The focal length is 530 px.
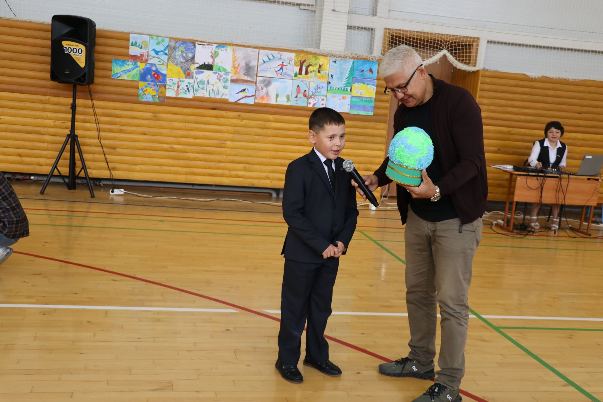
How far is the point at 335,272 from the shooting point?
102 inches

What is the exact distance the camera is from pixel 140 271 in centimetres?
397

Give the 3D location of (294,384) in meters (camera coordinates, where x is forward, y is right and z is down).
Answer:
(2.47, -0.03, 0.86)

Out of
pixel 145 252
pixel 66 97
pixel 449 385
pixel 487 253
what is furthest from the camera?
pixel 66 97

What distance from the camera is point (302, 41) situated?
764 cm

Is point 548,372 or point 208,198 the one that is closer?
point 548,372

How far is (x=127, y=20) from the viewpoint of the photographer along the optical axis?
284 inches

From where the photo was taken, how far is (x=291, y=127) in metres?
7.62

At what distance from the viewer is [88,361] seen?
251 cm

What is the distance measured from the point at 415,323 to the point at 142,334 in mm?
1451

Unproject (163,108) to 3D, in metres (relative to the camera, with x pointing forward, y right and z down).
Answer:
(7.32, -1.91, -1.29)

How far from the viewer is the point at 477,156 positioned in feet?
7.20

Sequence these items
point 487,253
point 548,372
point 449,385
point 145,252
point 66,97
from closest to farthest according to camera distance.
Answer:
point 449,385 < point 548,372 < point 145,252 < point 487,253 < point 66,97

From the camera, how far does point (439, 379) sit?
235 cm

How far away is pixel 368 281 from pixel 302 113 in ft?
13.0

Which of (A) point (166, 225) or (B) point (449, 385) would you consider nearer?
(B) point (449, 385)

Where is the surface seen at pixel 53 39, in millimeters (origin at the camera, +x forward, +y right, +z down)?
(6535, -3065, -1998)

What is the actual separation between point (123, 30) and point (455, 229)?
20.4 feet

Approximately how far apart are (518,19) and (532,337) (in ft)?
20.5

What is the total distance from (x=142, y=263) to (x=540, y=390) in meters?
2.93

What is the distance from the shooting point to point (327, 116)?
242 cm

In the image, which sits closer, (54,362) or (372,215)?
(54,362)

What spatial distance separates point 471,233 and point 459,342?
18.5 inches
